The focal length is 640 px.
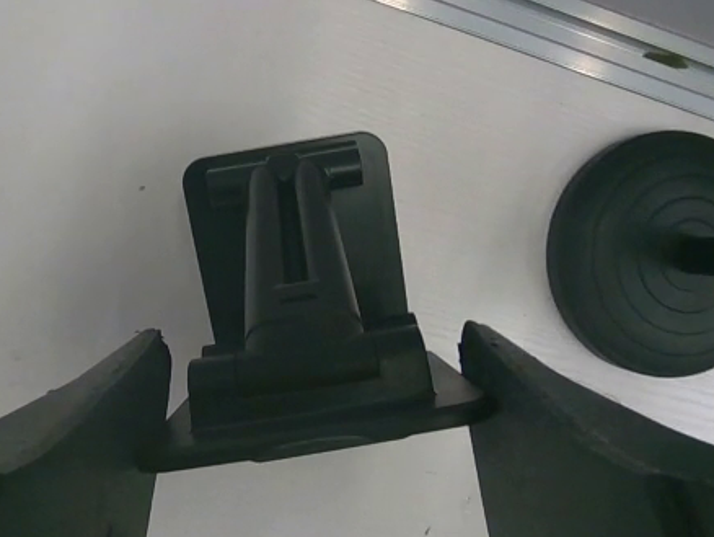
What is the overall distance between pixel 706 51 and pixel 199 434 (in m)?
0.343

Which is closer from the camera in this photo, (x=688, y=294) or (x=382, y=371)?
(x=382, y=371)

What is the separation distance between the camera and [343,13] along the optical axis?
280mm

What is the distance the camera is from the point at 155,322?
0.270m

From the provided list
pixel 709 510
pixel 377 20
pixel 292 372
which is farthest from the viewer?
pixel 377 20

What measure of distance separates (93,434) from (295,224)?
8.9 centimetres

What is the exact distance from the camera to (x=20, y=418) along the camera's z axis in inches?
3.64

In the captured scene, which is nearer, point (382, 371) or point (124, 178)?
point (382, 371)

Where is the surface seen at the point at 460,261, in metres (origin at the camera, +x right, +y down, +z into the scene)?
(0.046, -0.003, 0.291)

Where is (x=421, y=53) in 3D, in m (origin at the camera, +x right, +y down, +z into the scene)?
(0.028, -0.096, 0.285)

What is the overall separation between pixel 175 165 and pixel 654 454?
0.767 ft

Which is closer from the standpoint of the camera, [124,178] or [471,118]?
[124,178]

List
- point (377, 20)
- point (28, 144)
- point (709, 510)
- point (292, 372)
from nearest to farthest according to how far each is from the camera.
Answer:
point (709, 510) < point (292, 372) < point (28, 144) < point (377, 20)

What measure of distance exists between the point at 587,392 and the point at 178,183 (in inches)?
8.24

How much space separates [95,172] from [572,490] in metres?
0.238

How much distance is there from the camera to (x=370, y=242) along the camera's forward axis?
0.239 m

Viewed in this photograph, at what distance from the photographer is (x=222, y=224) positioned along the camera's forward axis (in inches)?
9.07

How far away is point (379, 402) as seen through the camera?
126 mm

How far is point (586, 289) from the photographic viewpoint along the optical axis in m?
0.287

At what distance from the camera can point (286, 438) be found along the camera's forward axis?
122mm

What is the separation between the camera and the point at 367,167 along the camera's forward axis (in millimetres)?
235

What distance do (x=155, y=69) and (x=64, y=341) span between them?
0.403 ft

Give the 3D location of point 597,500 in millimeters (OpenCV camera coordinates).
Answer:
(29, 28, 78)
